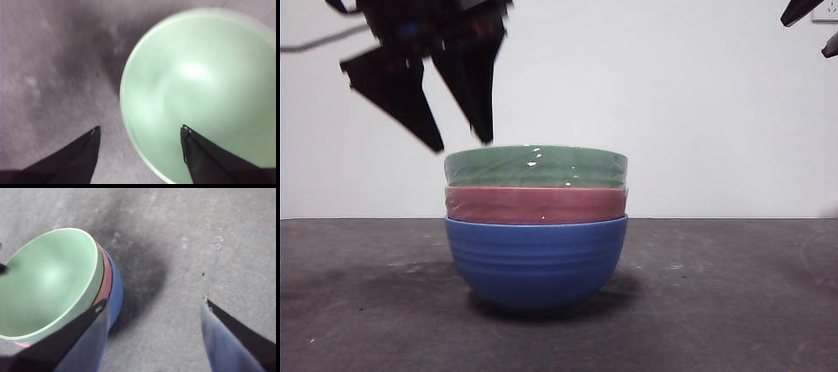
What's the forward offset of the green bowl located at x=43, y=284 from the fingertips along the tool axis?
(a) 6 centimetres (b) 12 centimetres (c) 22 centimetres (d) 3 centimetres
c
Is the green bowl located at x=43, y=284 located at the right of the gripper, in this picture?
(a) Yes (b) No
b
